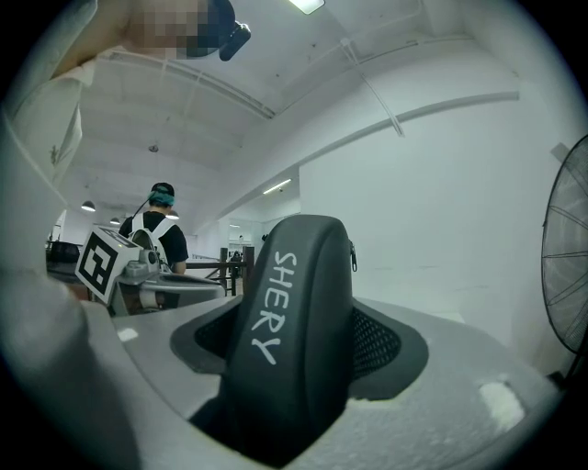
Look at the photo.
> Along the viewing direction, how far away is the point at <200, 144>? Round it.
2.4 m
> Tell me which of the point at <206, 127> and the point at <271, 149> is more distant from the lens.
the point at <206, 127>
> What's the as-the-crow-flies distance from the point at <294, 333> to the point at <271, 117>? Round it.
2.7 m
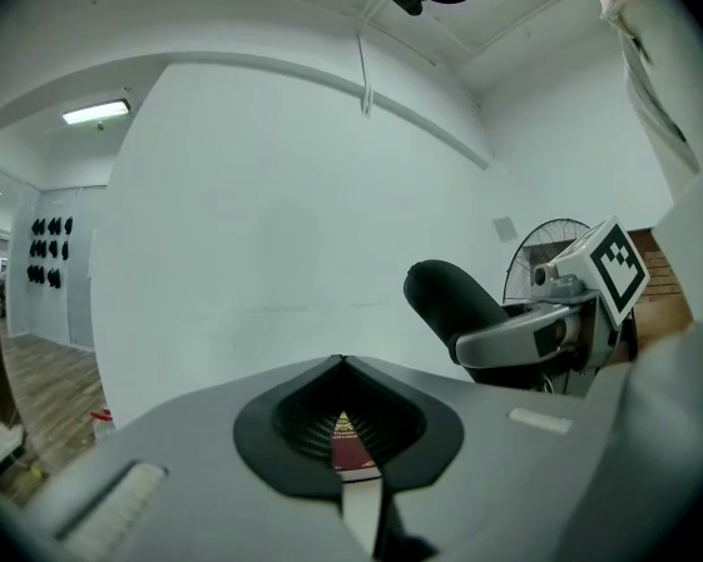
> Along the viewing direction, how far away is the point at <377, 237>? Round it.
0.8 m
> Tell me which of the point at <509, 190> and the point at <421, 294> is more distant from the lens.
the point at <509, 190>
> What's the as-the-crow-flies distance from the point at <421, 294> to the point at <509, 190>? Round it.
1.8 m
